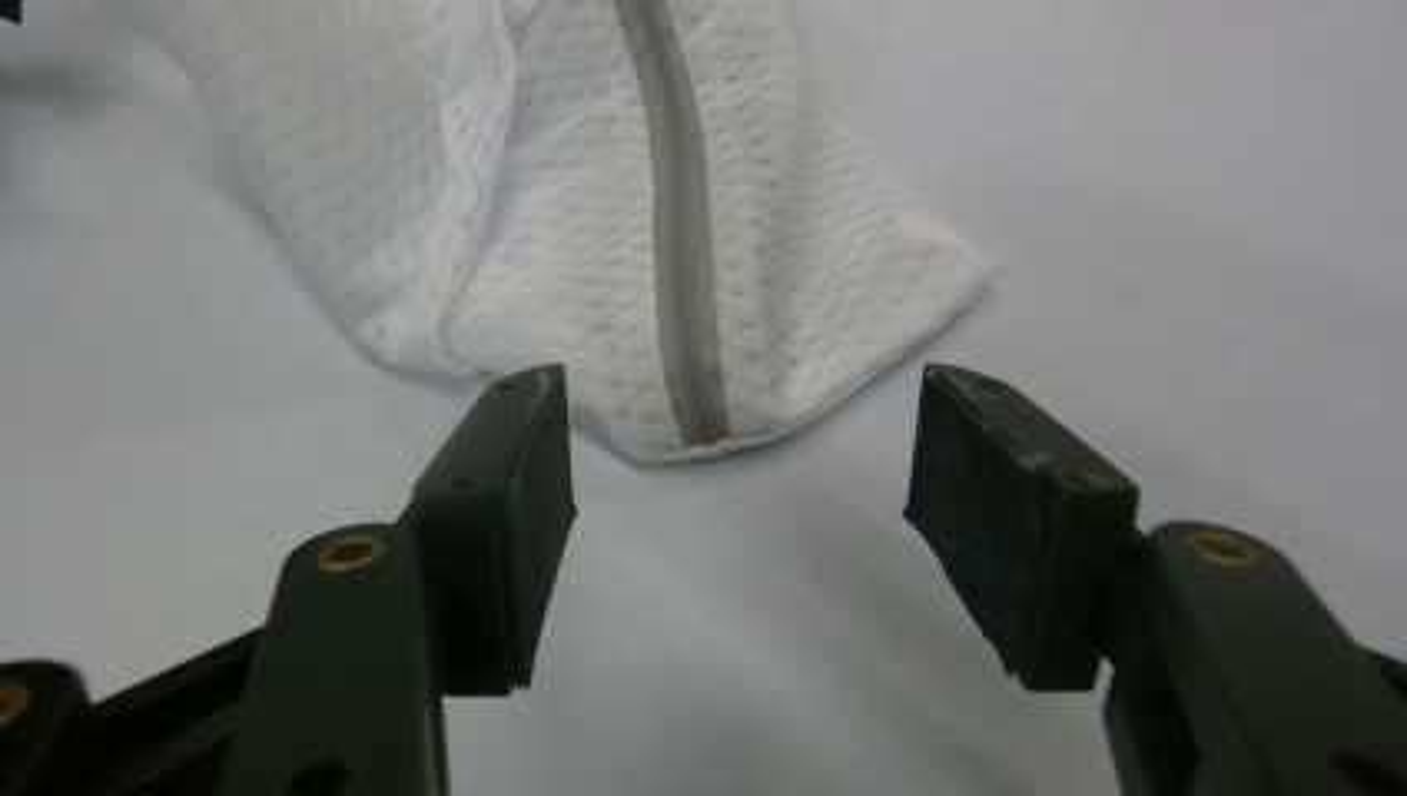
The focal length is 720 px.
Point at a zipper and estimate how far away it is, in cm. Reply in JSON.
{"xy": [685, 310], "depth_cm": 14.9}
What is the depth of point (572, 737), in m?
0.129
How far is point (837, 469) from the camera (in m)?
0.145
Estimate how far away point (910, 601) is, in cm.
13.0
